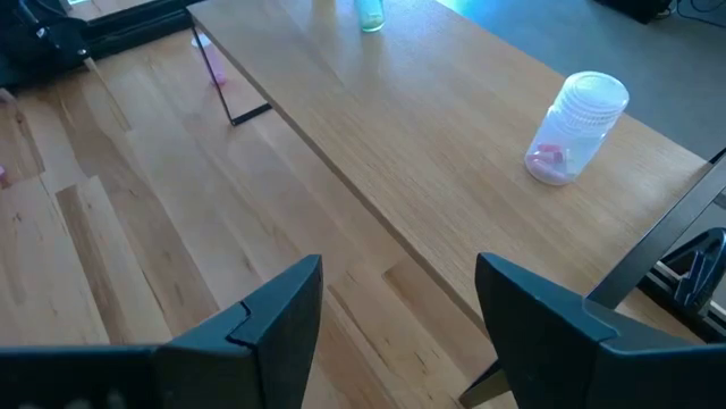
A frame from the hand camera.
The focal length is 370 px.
Before I do anything, I need to know how wide the pink bottle is.

3.5 cm.

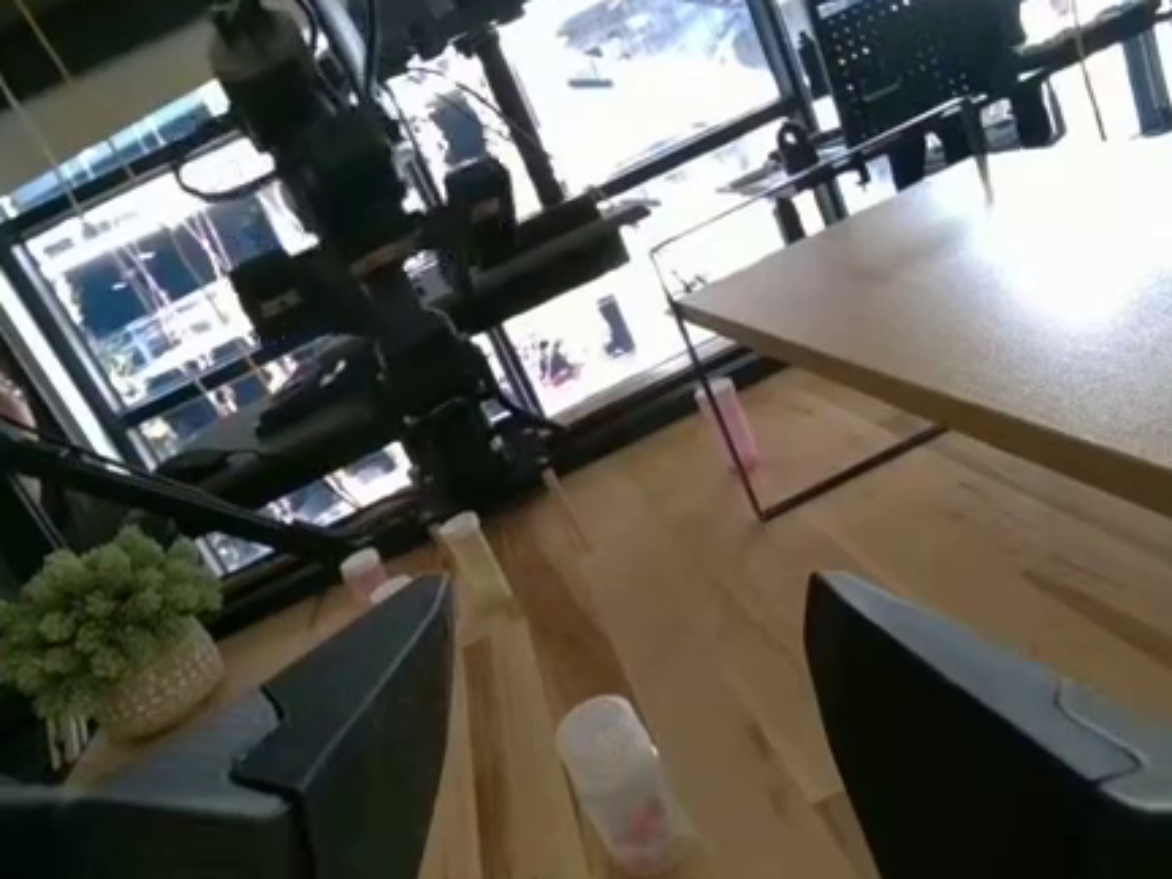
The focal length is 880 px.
Before I do anything, I need to know how wide the bottle is.

3.3 cm.

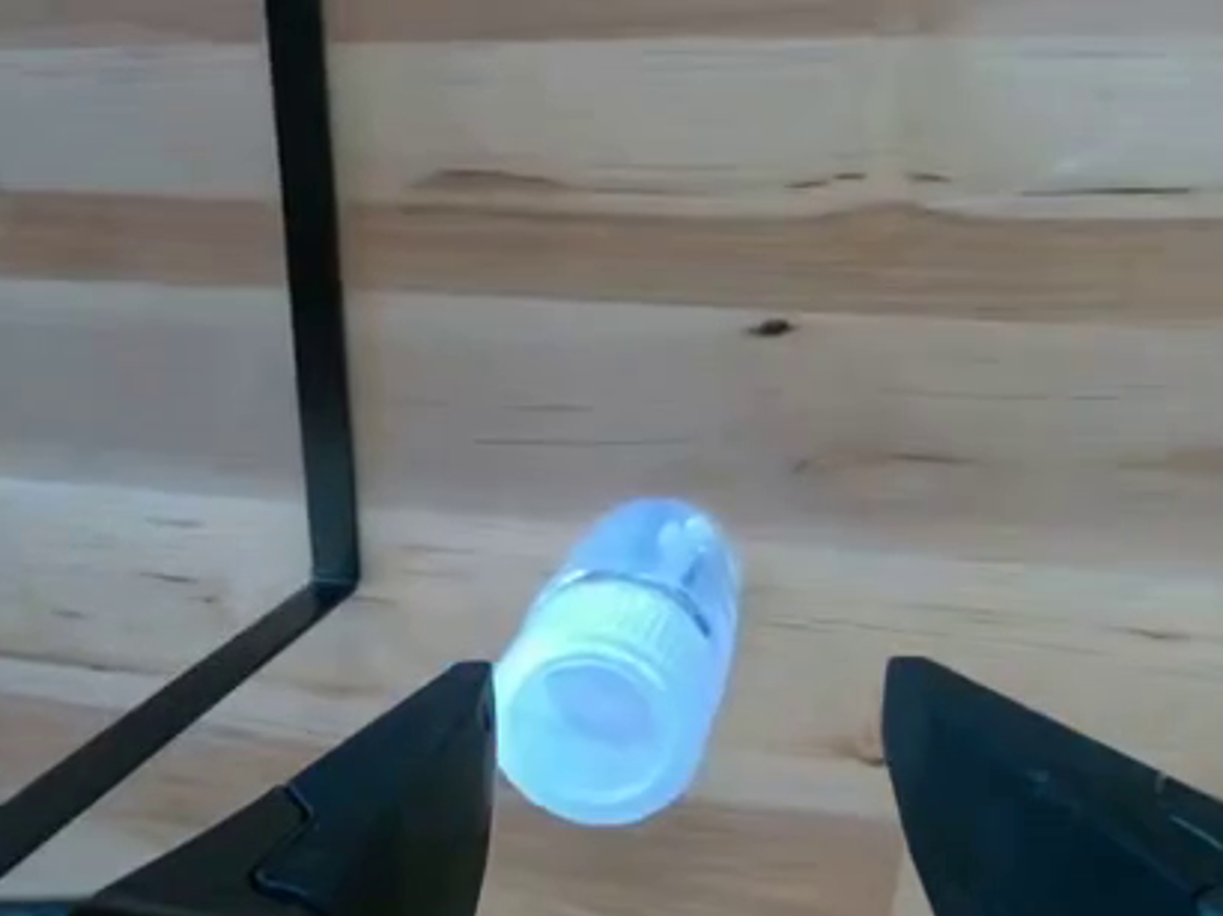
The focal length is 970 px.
Before I do anything, I need to know how wide the white bottle is.

3.2 cm.

